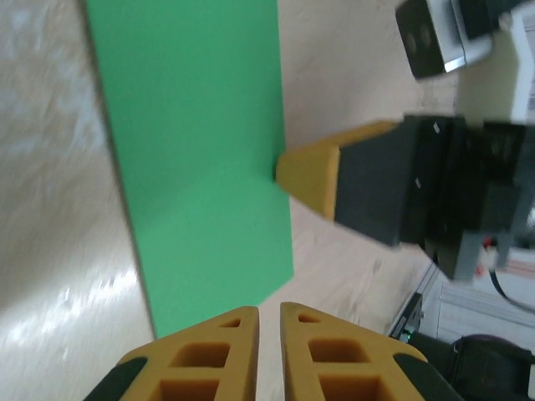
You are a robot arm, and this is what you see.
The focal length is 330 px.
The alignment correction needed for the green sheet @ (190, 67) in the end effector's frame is 1.2 in to the left and 2.5 in up.
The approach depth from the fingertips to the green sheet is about 2.7 in.
